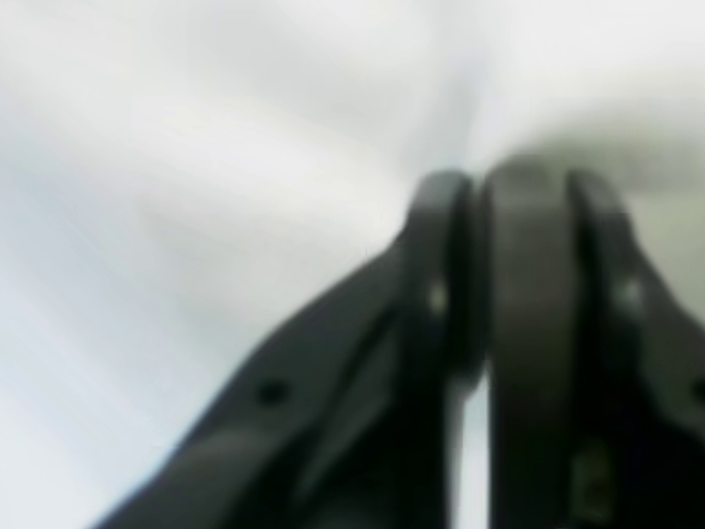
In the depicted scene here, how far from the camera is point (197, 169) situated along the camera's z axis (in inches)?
7.29

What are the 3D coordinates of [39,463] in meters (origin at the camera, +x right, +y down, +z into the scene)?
(-0.059, 0.038, 0.201)

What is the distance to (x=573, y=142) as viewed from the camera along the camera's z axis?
0.16 meters

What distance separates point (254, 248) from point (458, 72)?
48 millimetres

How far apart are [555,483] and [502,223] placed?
2.7 centimetres

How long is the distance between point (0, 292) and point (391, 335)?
0.419 feet

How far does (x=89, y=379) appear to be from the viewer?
196 mm

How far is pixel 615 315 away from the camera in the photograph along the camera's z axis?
91mm

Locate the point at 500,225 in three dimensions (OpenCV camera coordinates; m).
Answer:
(0.016, -0.004, 0.102)

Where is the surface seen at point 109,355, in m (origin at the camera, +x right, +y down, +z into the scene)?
(-0.044, 0.017, 0.194)

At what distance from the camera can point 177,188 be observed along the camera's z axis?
18.7 cm

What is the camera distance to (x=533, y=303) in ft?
0.31

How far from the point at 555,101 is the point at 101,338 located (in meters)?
0.10

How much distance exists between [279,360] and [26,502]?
0.13 meters

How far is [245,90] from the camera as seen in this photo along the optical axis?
0.18 metres

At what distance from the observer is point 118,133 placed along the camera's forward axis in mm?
191

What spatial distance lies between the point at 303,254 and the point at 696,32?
0.08m

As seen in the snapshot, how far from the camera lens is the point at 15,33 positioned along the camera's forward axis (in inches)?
7.84
